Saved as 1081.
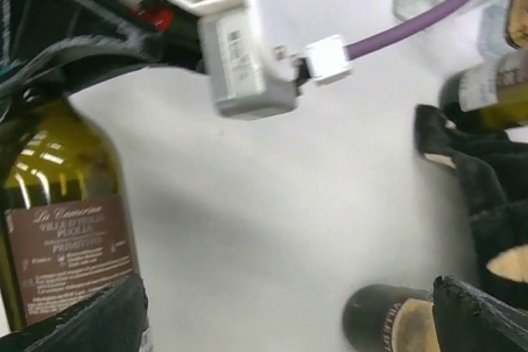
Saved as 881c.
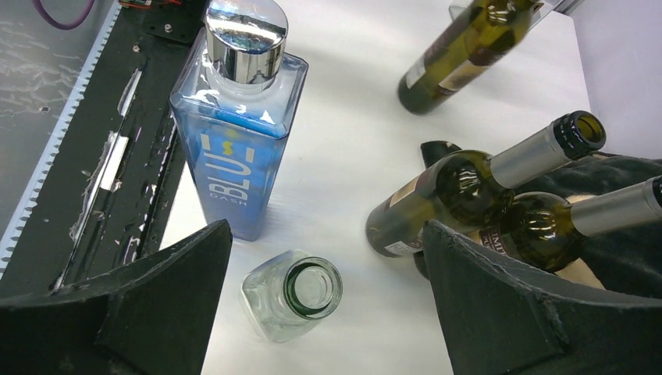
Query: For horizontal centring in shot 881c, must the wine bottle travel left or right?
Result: Left.
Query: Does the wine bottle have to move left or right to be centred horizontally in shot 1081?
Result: Left.
